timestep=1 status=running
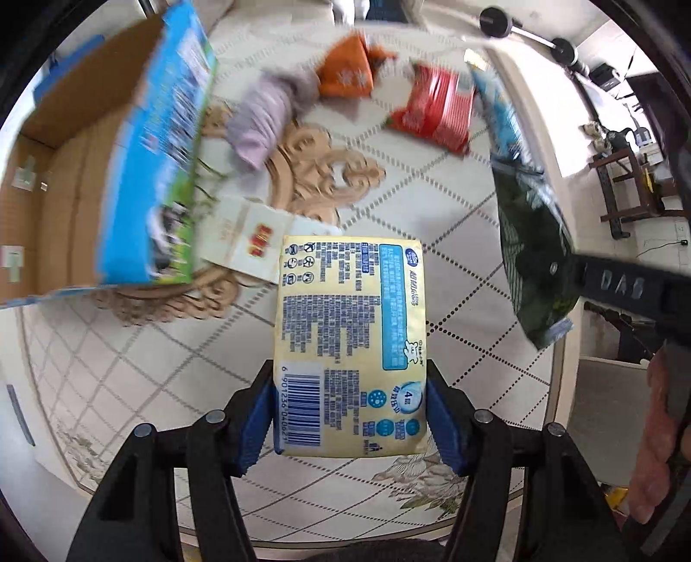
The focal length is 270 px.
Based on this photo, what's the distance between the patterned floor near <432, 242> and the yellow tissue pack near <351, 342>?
Approx. 0.154 m
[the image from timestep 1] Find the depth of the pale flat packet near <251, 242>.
Approx. 0.207 m
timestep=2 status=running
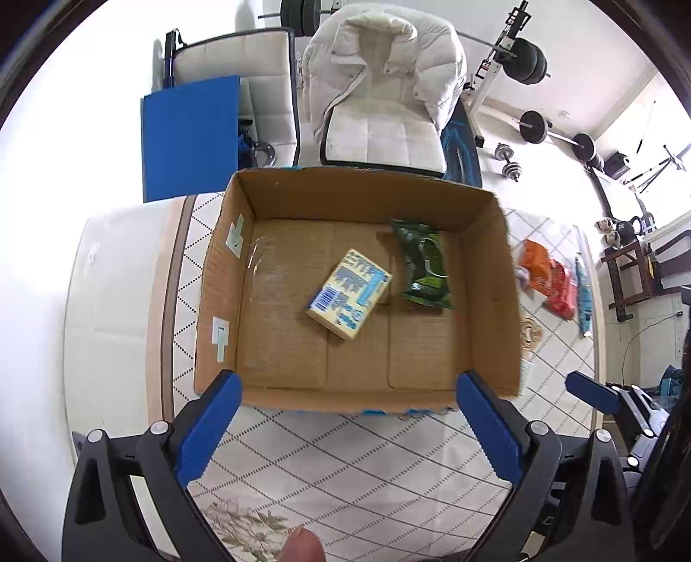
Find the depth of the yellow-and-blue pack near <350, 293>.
Approx. 0.309 m
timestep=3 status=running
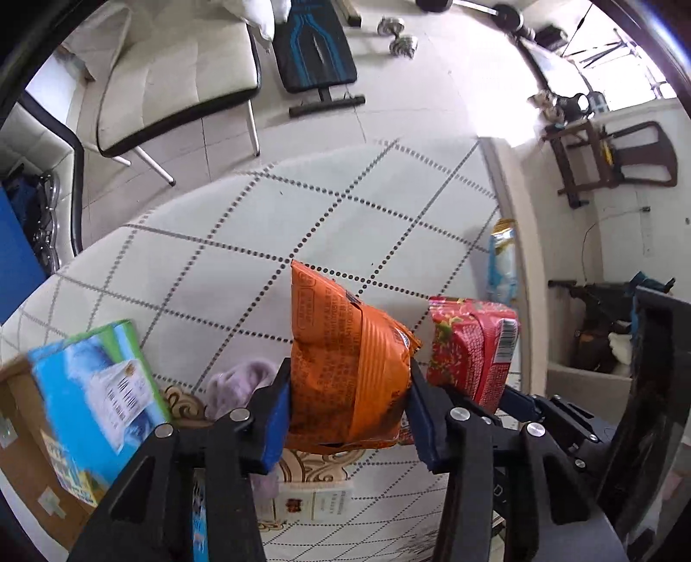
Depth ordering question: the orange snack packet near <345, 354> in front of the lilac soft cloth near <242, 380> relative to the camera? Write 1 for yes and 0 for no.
1
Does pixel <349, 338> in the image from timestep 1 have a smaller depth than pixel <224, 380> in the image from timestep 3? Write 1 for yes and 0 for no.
1
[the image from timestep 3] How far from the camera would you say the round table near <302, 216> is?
Approx. 0.180 m
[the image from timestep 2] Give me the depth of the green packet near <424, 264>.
Approx. 0.315 m
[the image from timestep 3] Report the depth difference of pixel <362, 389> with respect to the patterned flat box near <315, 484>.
Approx. -0.113 m
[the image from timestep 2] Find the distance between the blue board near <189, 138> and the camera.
Approx. 0.541 m
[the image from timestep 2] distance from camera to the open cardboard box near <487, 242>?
Approx. 0.316 m
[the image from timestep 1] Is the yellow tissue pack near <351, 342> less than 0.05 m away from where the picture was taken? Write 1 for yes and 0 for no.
0
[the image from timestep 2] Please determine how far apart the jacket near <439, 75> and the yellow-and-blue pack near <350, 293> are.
Approx. 0.939 m
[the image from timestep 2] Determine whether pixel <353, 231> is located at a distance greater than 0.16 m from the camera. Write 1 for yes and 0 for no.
1
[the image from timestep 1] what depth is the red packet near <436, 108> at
Approx. 0.187 m
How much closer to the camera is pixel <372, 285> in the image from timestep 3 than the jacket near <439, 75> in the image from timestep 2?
0.480 m
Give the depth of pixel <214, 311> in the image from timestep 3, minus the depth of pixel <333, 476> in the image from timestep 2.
-0.128 m
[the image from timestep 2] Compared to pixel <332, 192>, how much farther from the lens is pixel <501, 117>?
Approx. 1.250 m
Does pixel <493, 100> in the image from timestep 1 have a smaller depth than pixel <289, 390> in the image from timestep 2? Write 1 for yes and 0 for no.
1
